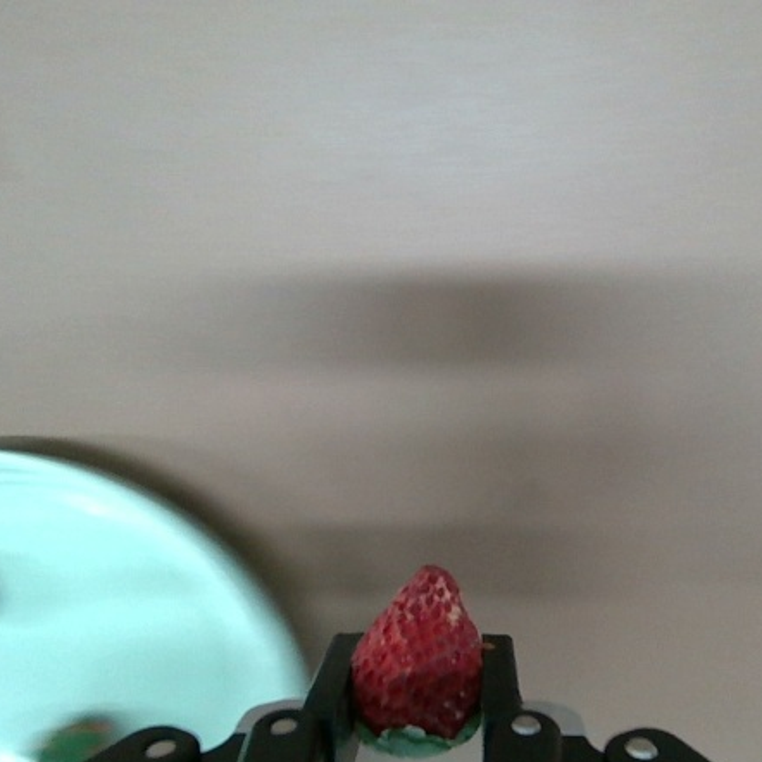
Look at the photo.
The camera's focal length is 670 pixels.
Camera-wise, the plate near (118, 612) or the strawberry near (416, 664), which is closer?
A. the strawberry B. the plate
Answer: A. the strawberry
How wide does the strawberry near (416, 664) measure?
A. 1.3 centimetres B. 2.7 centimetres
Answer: B. 2.7 centimetres
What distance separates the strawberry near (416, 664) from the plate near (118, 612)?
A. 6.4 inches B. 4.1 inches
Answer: A. 6.4 inches
